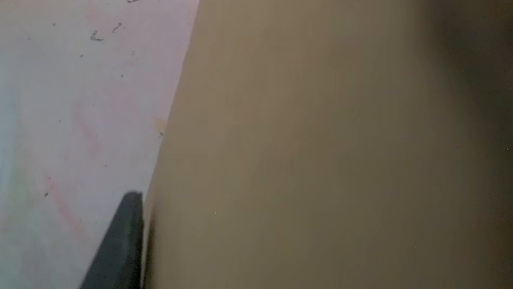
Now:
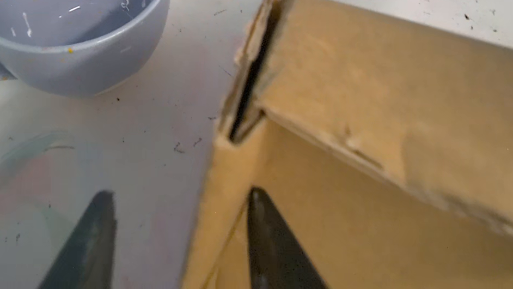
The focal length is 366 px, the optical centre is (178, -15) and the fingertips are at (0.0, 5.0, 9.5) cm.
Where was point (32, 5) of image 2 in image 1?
out of view
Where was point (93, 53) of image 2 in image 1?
out of view
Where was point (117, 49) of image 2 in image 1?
out of view
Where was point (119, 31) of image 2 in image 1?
out of view
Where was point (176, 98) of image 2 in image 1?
out of view
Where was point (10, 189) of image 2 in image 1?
out of view
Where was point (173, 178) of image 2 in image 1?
[94, 68]
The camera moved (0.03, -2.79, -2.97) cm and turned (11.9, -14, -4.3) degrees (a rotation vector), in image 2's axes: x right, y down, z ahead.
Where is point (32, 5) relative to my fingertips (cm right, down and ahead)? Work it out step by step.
Same point in image 1: out of view, so can't triangulate
Depth ≈ 25.7 cm
Right of the camera = (x - centre x) · depth / focal length = (32 - 178) · 25.7 / 366 = -10.3 cm
Down from the camera = (y - centre y) · depth / focal length = (5 - (-15)) · 25.7 / 366 = 1.4 cm
Offset = (right, down, depth) - fingertips = (-10.3, 1.4, 25.7) - (0.0, 5.0, 9.5) = (-10.3, -3.6, 16.2) cm
If I closed now, would that point be between the fingertips? no
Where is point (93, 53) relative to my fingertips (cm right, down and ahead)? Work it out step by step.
Same point in image 1: out of view, so can't triangulate
Depth ≈ 18.6 cm
Right of the camera ≈ -4.3 cm
Down from the camera ≈ 3.2 cm
Offset = (right, down, depth) - fingertips = (-4.3, 3.2, 18.6) - (0.0, 5.0, 9.5) = (-4.3, -1.8, 9.1) cm
If I closed now, would that point be between the fingertips? no
